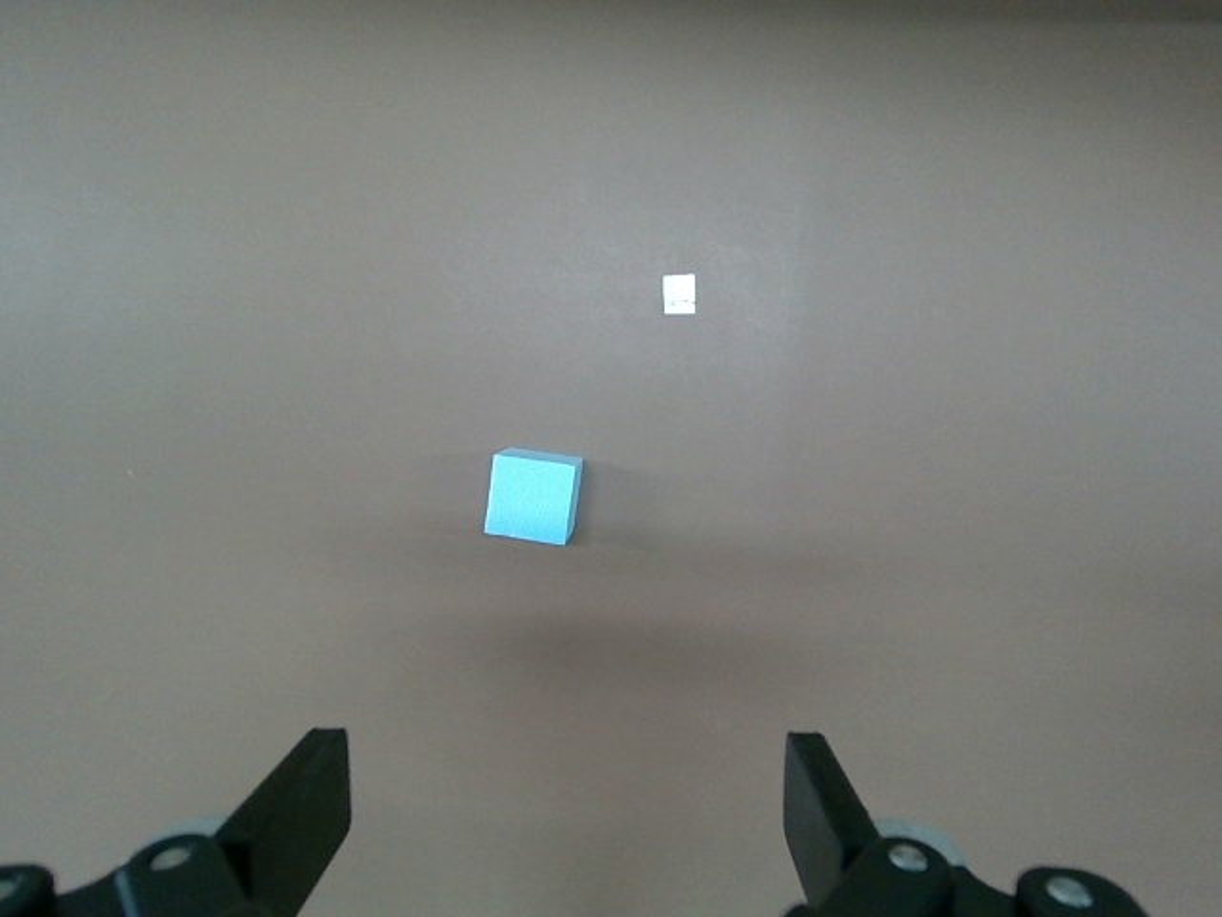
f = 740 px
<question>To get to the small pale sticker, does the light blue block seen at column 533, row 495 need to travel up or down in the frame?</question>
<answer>up</answer>
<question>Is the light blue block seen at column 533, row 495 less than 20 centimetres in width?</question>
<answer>Yes.</answer>
